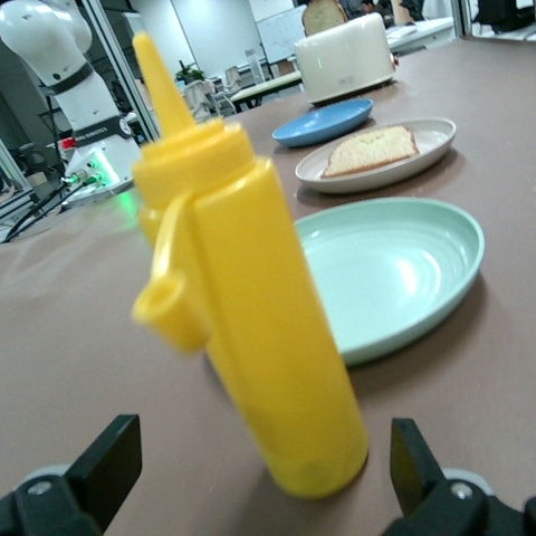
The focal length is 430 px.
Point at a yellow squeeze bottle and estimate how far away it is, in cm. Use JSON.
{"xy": [230, 289], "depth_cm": 12.6}
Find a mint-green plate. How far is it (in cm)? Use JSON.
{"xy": [393, 261], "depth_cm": 32.1}
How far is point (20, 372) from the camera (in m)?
0.366
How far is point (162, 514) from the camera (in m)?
0.198
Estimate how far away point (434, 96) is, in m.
0.794
